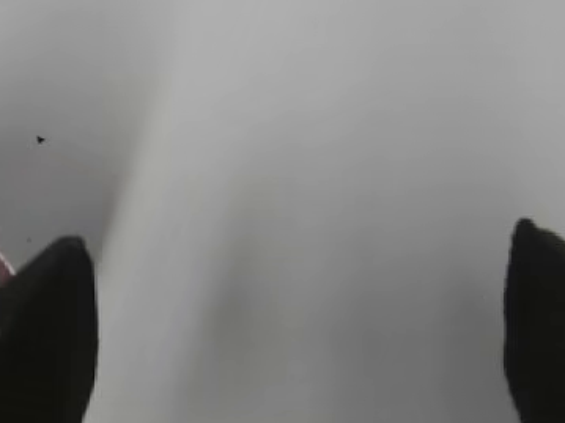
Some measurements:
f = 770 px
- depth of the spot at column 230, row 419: 22.3 cm.
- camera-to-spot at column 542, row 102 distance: 26.4 cm.
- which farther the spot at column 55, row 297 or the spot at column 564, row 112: The spot at column 564, row 112.
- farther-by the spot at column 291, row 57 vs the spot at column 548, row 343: 17.3 cm.
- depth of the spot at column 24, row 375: 9.7 cm.
